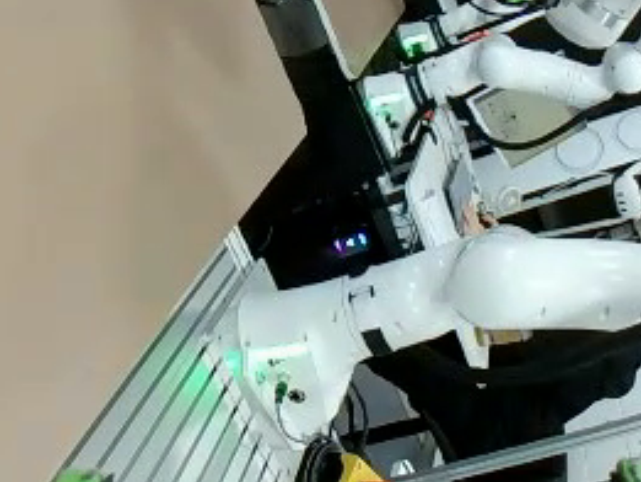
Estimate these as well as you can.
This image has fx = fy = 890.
The picture puts the spot at (1, 129) at a depth of 58.8 cm.
Of the spot at (416, 173) and the spot at (359, 316), the more distant from the viewpoint is the spot at (416, 173).
The estimated distance from the spot at (349, 143) to the spot at (416, 173) is 26.1 cm.
As the crow flies, the spot at (138, 62) to the spot at (359, 316) is 43.7 cm.
Along the viewing axis, the spot at (192, 370) lies beyond the spot at (138, 62) by 21.4 cm.
